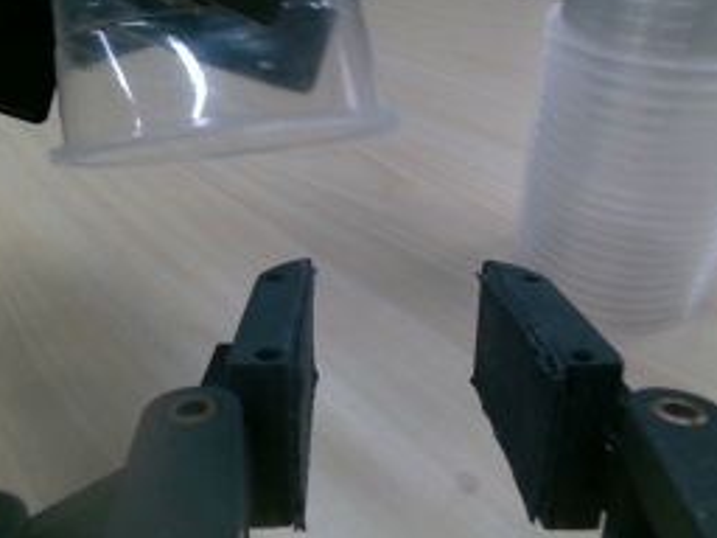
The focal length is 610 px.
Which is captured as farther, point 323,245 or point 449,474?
point 323,245

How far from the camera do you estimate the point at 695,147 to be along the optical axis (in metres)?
0.17

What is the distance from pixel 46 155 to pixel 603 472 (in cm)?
33.6

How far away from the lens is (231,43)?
0.10 metres

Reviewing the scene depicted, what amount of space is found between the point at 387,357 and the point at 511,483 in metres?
0.06

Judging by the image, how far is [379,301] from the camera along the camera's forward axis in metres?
0.23

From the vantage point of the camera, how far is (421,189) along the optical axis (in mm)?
288

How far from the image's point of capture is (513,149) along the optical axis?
1.039ft

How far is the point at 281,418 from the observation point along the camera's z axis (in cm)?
7.7

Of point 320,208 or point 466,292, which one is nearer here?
point 466,292

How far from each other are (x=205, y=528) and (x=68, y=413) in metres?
0.16

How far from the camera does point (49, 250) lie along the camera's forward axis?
0.26 meters

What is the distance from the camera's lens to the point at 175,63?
103mm

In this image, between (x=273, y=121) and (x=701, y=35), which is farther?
(x=701, y=35)

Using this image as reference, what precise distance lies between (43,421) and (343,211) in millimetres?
148

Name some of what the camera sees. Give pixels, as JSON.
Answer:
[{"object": "clear cup", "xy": [208, 57]}]

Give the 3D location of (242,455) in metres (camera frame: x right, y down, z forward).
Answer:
(-0.012, 0.019, 0.063)

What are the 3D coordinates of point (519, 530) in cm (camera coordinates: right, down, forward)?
(4.1, 6.7, 15.5)
